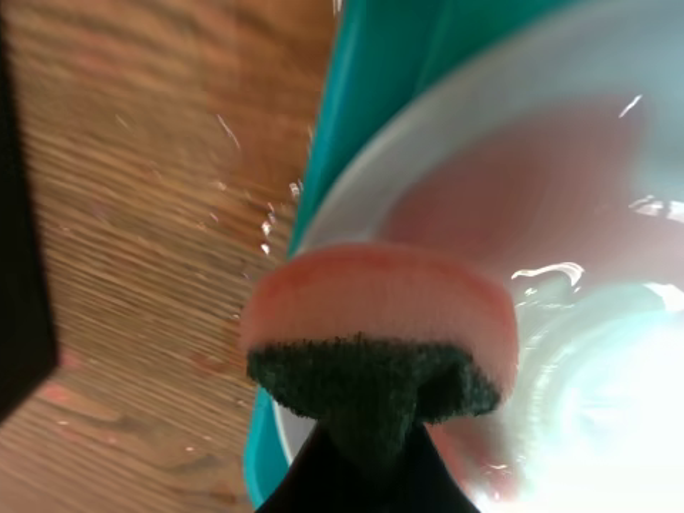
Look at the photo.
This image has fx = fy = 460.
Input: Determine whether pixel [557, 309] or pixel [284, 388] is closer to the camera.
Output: Pixel [284, 388]
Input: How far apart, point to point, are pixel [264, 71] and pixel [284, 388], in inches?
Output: About 3.0 inches
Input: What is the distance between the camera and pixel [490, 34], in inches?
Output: About 3.4 inches
